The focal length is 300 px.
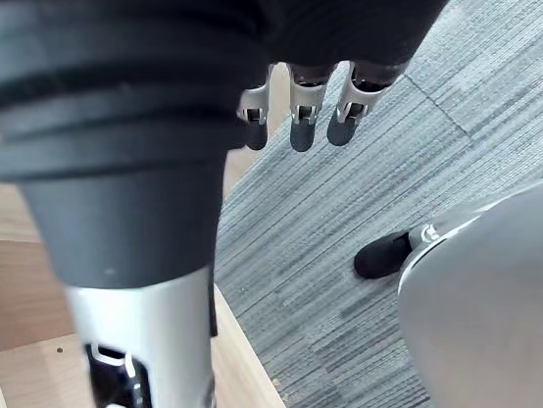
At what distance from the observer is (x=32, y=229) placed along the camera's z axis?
37.2cm

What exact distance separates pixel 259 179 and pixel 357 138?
232mm

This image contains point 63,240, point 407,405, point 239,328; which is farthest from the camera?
point 239,328

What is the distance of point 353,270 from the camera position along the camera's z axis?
59.9cm

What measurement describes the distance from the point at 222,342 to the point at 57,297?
32.8 centimetres

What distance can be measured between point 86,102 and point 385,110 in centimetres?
65.5

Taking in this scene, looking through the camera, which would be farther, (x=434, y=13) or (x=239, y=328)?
(x=239, y=328)

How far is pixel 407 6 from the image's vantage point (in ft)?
0.190

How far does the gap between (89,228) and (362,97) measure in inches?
5.05

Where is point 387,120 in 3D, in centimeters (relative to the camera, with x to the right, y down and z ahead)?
(23.2, -16.8, 61.3)

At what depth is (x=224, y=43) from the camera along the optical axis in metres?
0.044

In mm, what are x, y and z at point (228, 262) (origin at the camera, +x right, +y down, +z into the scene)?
(-103, 140, 697)

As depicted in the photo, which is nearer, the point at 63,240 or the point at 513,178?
the point at 63,240

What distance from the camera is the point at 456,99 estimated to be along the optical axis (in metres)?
0.575

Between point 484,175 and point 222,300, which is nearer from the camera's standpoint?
point 484,175

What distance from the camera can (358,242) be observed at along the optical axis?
0.602 metres

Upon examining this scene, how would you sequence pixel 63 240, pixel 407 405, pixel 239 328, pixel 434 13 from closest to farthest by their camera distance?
1. pixel 63 240
2. pixel 434 13
3. pixel 407 405
4. pixel 239 328

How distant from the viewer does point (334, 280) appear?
23.91 inches

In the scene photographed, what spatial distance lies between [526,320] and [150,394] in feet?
0.534

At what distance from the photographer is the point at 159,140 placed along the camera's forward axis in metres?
0.043

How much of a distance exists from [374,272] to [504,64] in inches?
17.34

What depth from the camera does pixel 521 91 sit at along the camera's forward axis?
0.540 m

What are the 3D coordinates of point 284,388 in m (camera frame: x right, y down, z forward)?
(0.027, 0.390, 0.609)
